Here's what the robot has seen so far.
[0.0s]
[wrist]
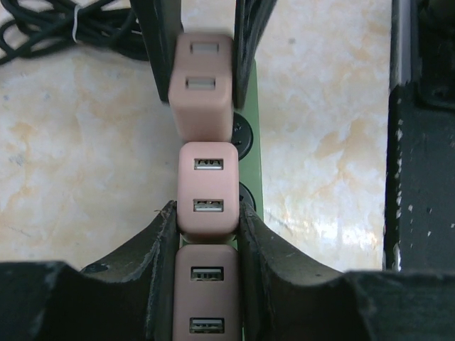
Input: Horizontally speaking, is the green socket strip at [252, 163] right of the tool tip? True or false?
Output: True
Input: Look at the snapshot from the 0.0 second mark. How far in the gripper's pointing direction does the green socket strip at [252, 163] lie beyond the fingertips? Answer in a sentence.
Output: The green socket strip at [252, 163] is 4.3 centimeters ahead.
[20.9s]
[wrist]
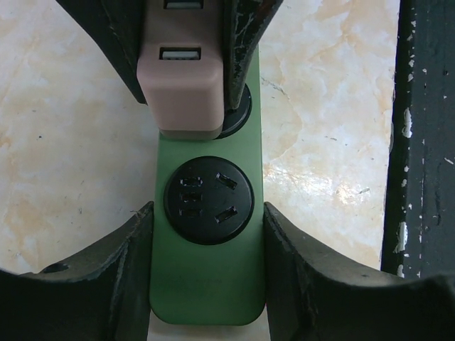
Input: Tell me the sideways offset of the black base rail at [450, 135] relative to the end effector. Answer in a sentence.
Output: My estimate is 13.3 centimeters right.
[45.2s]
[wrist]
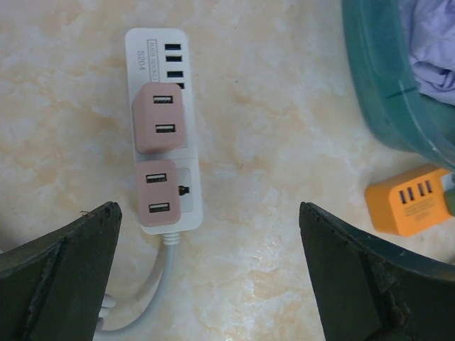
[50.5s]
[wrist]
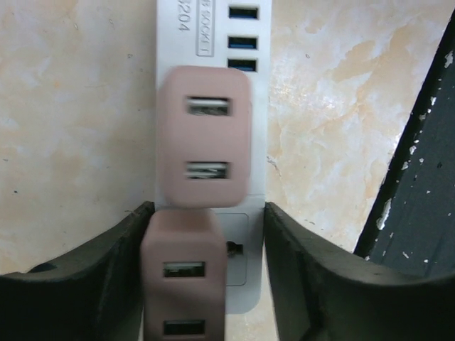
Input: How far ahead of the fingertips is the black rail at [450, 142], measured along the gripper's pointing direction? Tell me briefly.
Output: 4.5 centimeters from the fingertips.
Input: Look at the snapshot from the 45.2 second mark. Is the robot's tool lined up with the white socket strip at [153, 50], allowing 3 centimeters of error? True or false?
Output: False
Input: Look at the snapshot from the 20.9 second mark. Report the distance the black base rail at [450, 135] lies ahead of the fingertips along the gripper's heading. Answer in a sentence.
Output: The black base rail at [450, 135] is 4.2 centimeters ahead.
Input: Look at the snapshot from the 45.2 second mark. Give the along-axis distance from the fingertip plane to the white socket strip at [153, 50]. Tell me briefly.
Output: Roughly 14.2 centimeters.
